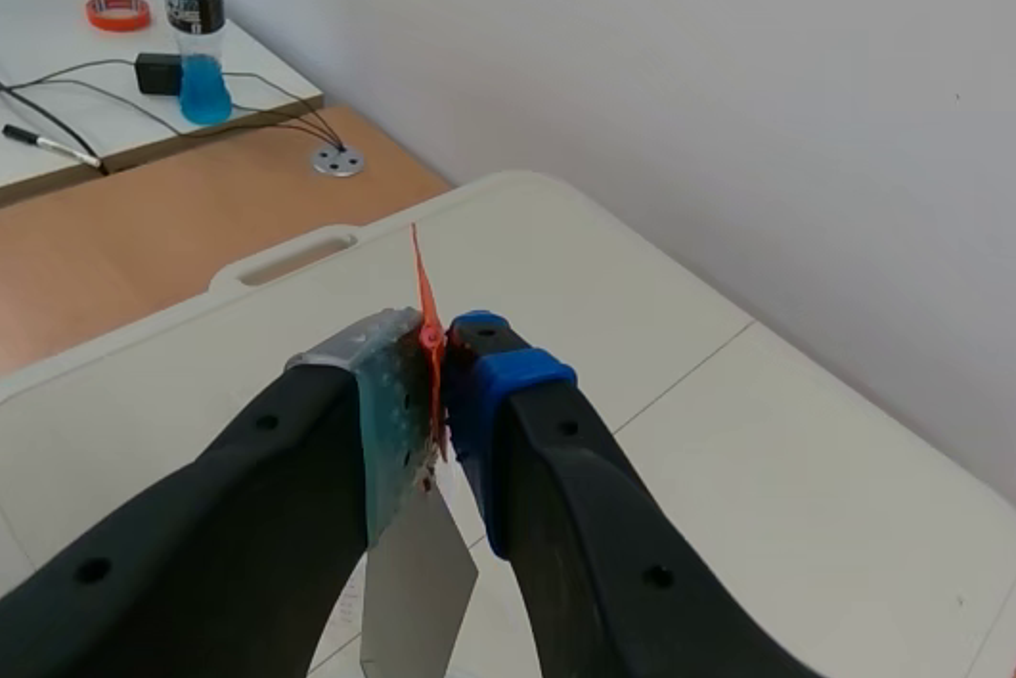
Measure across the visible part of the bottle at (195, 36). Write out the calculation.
Physical size ~ 5.8 cm
Endpoints: (176, 38), (222, 34)
Size in the image = sqrt((222 - 176)**2 + (38 - 34)**2) = 46 px
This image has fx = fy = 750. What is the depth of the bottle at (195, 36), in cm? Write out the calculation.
Depth = focal length * physical size / size in the image = 750 * 5.8 / 46 = 94.6 cm
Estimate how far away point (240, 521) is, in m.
0.077
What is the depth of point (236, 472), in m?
0.079
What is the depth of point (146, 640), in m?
0.063
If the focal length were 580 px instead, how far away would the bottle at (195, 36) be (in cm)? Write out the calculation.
Depth = focal length * physical size / size in the image = 580 * 5.8 / 46 = 73.1 cm
